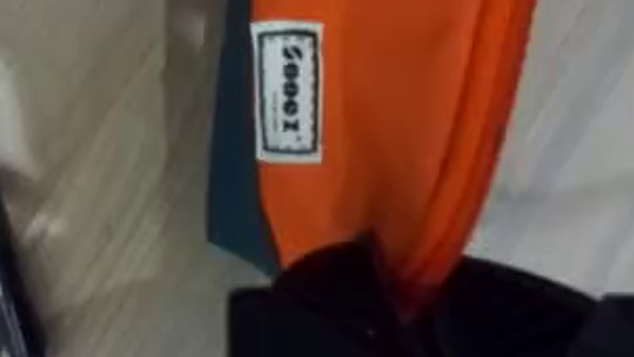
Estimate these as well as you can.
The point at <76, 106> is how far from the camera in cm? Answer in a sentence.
The range from the camera to the point at <76, 106> is 22.9 centimetres.
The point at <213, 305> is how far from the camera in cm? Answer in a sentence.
The range from the camera to the point at <213, 305> is 25.7 centimetres.
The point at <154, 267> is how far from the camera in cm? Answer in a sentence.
The range from the camera to the point at <154, 267> is 24.6 centimetres.
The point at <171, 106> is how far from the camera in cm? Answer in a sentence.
The range from the camera to the point at <171, 106> is 24.2 centimetres.
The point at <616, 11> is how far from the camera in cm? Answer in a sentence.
The range from the camera to the point at <616, 11> is 31.2 centimetres.
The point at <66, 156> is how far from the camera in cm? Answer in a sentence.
The range from the camera to the point at <66, 156> is 22.9 centimetres.
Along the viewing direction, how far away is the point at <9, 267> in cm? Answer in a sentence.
The estimated depth of the point at <9, 267> from the camera is 21.9 centimetres.
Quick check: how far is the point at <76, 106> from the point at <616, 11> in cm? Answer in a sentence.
The direct distance between the point at <76, 106> and the point at <616, 11> works out to 20.8 centimetres.
